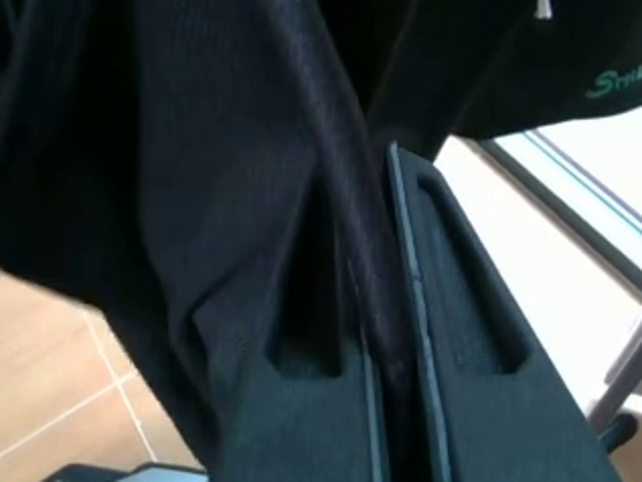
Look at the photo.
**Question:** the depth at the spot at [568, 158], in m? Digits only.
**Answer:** 1.48

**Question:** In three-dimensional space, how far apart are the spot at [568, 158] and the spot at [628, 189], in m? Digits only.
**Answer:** 0.15

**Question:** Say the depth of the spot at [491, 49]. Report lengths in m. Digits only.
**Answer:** 0.62

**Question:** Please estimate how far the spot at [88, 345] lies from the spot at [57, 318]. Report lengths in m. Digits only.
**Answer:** 0.10

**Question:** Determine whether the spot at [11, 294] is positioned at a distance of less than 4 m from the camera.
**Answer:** Yep.

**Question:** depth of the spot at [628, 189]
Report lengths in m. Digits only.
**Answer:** 1.40

